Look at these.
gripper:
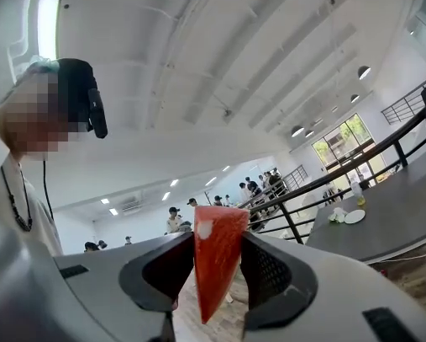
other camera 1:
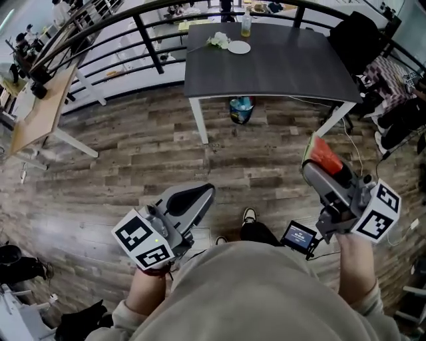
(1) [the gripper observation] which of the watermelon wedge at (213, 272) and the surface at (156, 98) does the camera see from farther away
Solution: surface at (156, 98)
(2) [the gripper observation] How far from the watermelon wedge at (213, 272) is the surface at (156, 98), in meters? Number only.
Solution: 2.59
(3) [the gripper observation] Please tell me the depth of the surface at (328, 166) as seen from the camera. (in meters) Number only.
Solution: 5.71
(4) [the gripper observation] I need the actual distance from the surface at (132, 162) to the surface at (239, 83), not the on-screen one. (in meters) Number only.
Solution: 3.19
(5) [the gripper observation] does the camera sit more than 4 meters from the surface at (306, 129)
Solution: Yes.
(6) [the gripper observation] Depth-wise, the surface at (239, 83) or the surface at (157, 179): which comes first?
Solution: surface at (157, 179)
